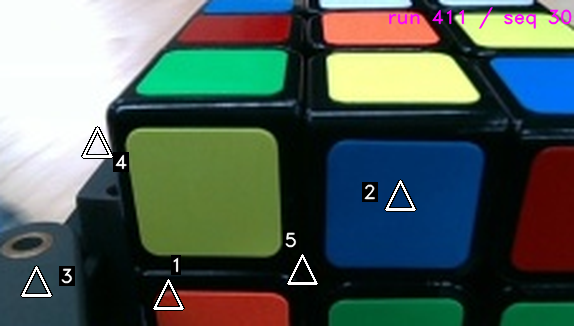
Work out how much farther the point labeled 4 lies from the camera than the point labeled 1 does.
16.1 cm
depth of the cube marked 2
6.1 cm
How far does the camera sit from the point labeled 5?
6.6 cm
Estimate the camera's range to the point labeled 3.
6.7 cm
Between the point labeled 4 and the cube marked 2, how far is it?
19.3 cm
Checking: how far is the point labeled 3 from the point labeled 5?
3.2 cm
